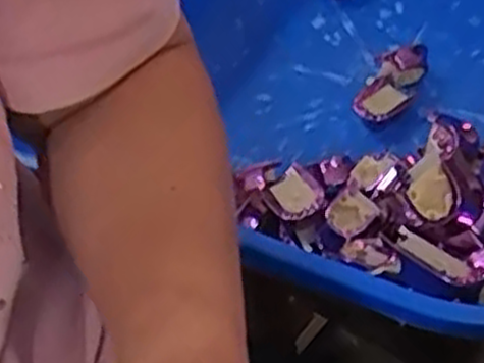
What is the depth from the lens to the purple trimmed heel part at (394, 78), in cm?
70.6
